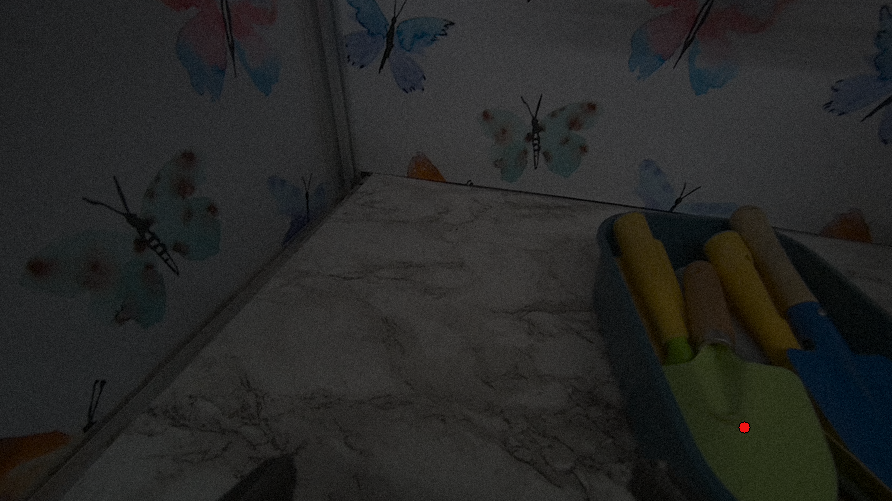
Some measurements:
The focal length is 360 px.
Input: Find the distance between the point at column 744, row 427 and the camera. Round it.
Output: About 0.18 m
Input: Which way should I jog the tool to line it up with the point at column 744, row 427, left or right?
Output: Right
